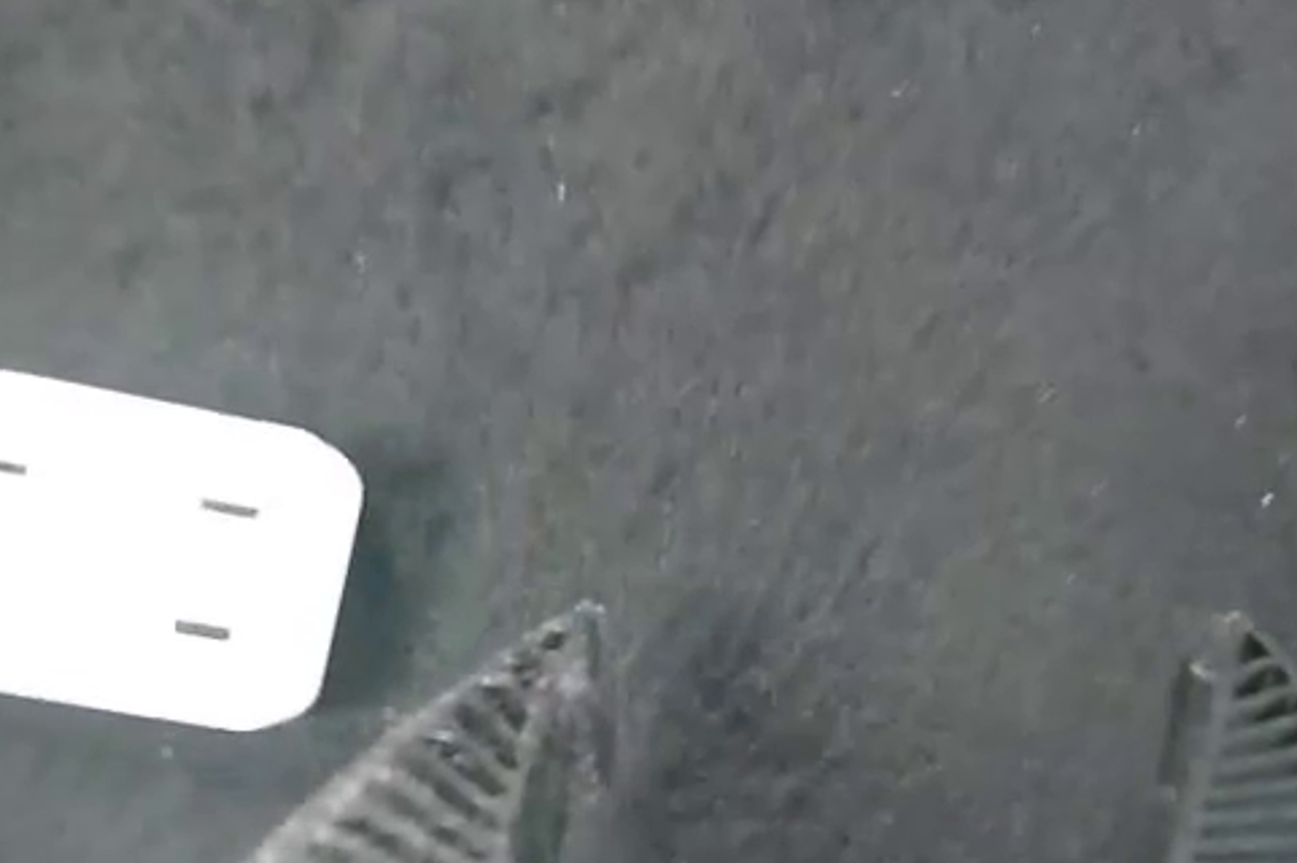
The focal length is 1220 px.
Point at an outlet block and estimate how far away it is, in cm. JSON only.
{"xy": [93, 543], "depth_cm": 12.1}
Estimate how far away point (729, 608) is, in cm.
14.4
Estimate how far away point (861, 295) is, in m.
0.152
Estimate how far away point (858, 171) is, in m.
0.154
